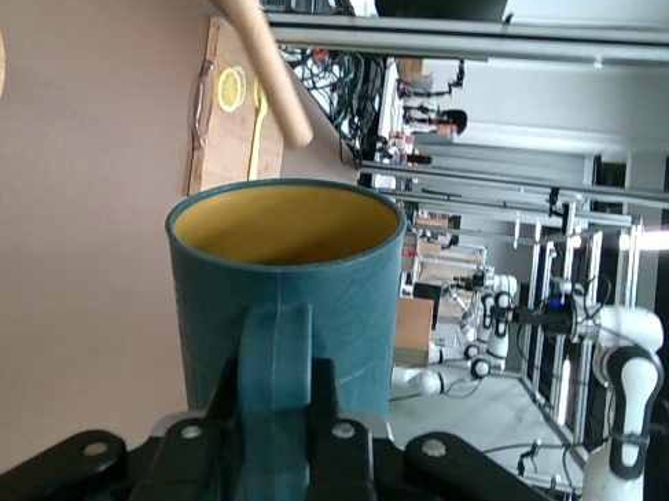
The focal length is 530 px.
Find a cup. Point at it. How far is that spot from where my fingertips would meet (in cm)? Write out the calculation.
Where the fingertips would meet: pixel (278, 388), depth ~ 16.4 cm
Cup: pixel (309, 242), depth ~ 19.8 cm
Forward = object depth - fingertip depth = 19.8 - 16.4 = 3.4 cm
Right of the fingertips ~ 0.9 cm
Down from the fingertips ~ -4.2 cm
Straight-line distance = sqrt(forward**2 + right**2 + down**2) = sqrt(3.4**2 + 0.9**2 + (-4.2)**2) = 5.5 cm
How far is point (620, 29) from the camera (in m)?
0.707
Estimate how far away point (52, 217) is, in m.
0.454
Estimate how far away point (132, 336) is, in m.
0.599
